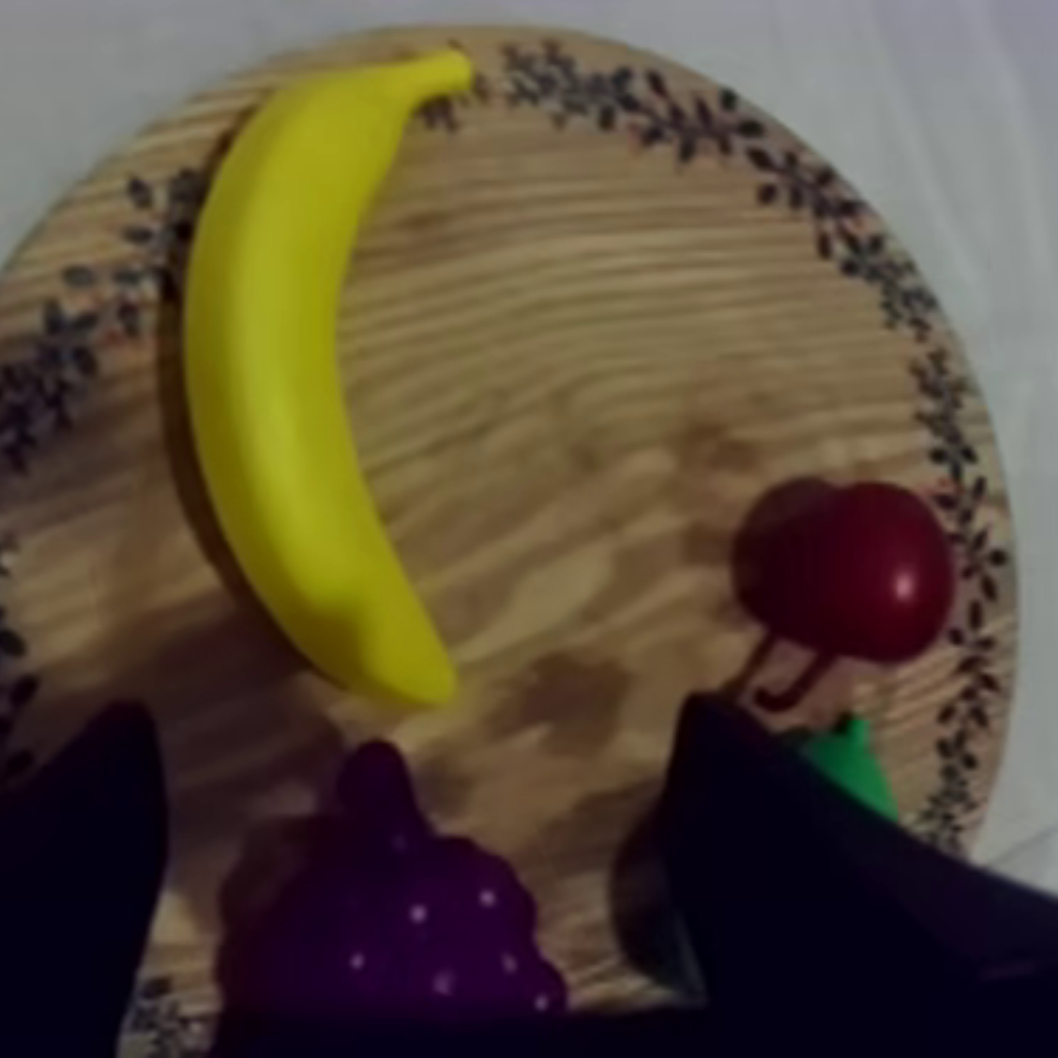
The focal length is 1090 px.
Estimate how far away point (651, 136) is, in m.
0.282
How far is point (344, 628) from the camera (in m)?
0.233
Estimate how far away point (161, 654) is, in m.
0.252
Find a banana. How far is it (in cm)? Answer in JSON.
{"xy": [313, 153], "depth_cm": 22.4}
